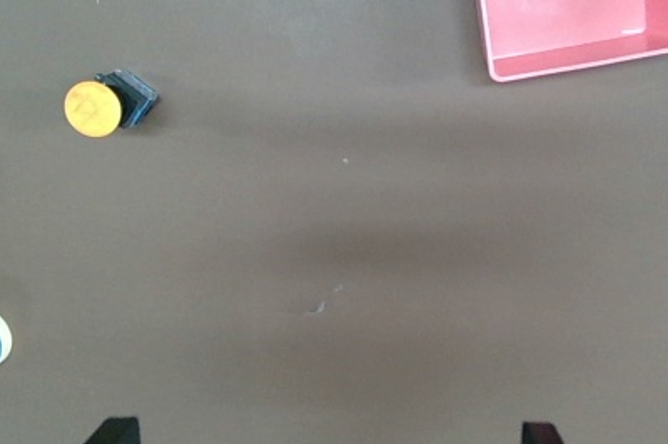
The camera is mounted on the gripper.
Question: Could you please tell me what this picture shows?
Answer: It shows a mostly bare grey-brown surface with a small yellow and dark object, part of a pink tray, a white item cut off at the left edge, and two dark gripper tips at the bottom.

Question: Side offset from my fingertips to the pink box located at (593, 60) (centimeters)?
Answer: right: 16.4 cm

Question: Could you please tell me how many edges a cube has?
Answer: Twelve edges.

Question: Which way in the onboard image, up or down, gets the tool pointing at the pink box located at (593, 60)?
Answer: up

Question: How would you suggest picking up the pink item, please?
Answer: Grip it gently by its rim.

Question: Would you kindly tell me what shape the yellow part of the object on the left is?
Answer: The yellow part is round, like a disc.

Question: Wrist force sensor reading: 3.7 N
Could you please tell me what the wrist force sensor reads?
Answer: 3.7 N

